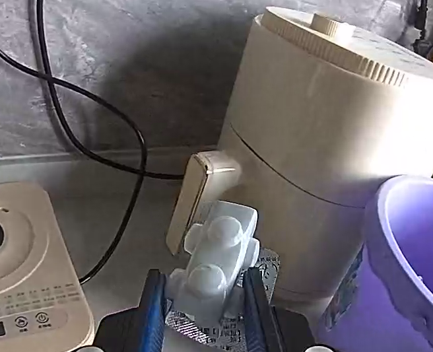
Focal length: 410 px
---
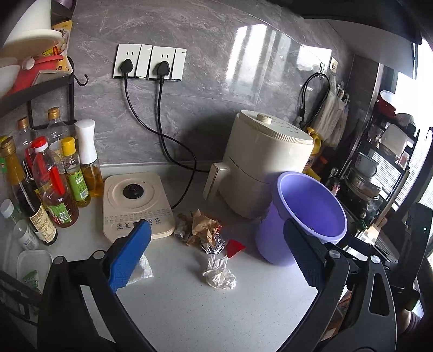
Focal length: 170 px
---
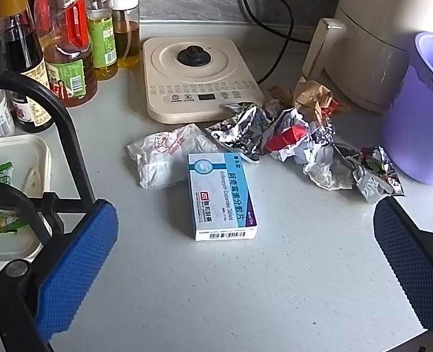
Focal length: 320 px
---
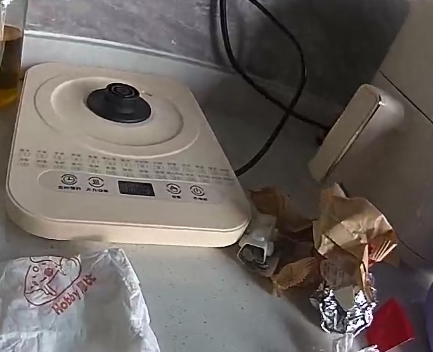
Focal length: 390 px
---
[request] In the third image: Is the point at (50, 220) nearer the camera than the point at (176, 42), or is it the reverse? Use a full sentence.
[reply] The nearer to the camera, of the point at (50, 220) and the point at (176, 42), is the point at (50, 220).
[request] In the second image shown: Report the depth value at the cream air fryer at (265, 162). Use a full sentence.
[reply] The distance between the lens and the cream air fryer at (265, 162) is 0.364 m.
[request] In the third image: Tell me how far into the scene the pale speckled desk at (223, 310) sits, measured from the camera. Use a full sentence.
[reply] The pale speckled desk at (223, 310) has a depth from the camera of 0.303 m.
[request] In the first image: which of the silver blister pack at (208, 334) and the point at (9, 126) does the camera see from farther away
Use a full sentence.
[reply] Of the silver blister pack at (208, 334) and the point at (9, 126), the one with the larger depth is the point at (9, 126).
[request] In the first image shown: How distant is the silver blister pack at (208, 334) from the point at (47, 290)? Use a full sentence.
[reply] The real-world distance between the point at (47, 290) and the silver blister pack at (208, 334) is approximately 0.252 m.
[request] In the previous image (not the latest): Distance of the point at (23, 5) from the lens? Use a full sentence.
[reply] The camera sees the point at (23, 5) at a depth of 0.296 m.
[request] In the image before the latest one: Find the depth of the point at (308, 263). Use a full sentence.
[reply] The distance from the camera to the point at (308, 263) is 0.343 m.
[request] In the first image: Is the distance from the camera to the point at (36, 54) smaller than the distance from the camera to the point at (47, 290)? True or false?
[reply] False.
